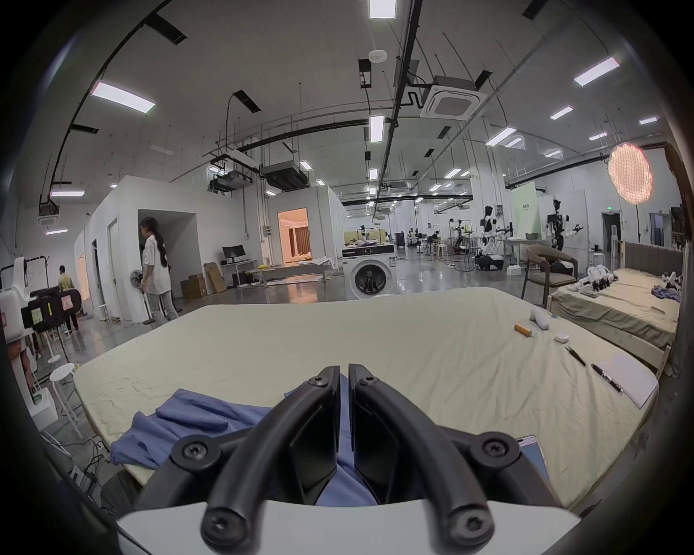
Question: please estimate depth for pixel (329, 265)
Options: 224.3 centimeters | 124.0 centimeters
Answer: 224.3 centimeters

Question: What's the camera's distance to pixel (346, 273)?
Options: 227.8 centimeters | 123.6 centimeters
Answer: 227.8 centimeters

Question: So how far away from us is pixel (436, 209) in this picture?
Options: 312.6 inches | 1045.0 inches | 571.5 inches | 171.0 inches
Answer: 312.6 inches

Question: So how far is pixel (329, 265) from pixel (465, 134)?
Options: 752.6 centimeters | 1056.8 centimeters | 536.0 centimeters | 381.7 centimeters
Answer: 752.6 centimeters

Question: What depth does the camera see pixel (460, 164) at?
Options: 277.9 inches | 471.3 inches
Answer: 277.9 inches

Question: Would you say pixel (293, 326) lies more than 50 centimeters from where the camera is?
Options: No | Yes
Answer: Yes

